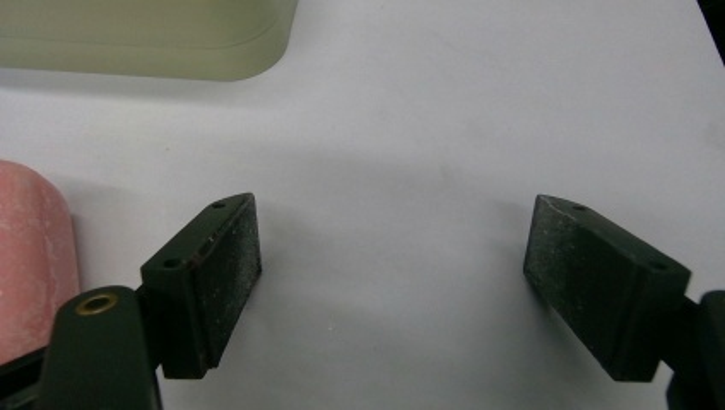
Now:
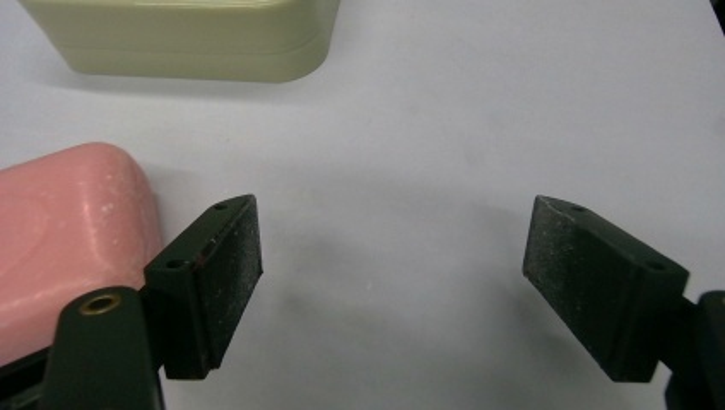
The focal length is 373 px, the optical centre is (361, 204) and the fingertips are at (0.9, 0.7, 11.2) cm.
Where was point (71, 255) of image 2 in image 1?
out of view
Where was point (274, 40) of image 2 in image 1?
[221, 31]
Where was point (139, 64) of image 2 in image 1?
[58, 56]
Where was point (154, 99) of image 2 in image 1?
[78, 100]
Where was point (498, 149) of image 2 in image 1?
[479, 158]
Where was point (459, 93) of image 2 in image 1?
[435, 94]
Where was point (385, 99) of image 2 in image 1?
[352, 102]
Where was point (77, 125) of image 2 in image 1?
out of view
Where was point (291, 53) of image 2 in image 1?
[242, 47]
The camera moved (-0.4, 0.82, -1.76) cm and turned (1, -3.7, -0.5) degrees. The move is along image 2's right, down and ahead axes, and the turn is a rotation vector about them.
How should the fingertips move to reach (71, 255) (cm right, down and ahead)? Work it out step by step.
Same point in image 1: out of view, so can't triangulate
Depth ≈ 8.9 cm
Right of the camera = (x − centre x) × depth ÷ focal length = (71 − 361) × 8.9 ÷ 373 = -6.9 cm
Down from the camera = (y − centre y) × depth ÷ focal length = (255 − 204) × 8.9 ÷ 373 = 1.2 cm
From the fingertips = (right, down, depth) − fingertips = (-6.9, 1.2, 8.9) − (0.9, 0.7, 11.2) = (-7.8, 0.5, -2.3) cm
Between the fingers? no
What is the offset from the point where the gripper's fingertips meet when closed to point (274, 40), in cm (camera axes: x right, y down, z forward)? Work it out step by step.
Same point in image 1: (221, 31)
Lens distortion: small
With the camera's turn undone = (221, 31) rotated by (-1, 3.7, 0.5) degrees = (250, 41)
Parallax in x = 250 − 274 = -24 px
Pixels from centre = 250 − 361 = -111 px
Depth = (focal length × move right − pixels from centre × move ahead) ÷ parallax = (373 × (-0.4) − (-111) × (-1.76)) ÷ (-24) = (-149.2 − 195.36) ÷ (-24) = -344.56 ÷ (-24) = 14.4 cm
Right of the camera = (x − centre x) × depth ÷ focal length = (274 − 361) × 14.4 ÷ 373 = -3.4 cm
Down from the camera = (y − centre y) × depth ÷ focal length = (40 − 204) × 14.4 ÷ 373 = -6.3 cm
From the fingertips = (right, down, depth) − fingertips = (-3.4, -6.3, 14.4) − (0.9, 0.7, 11.2) = (-4.3, -7.0, 3.2) cm
Between the fingers? no
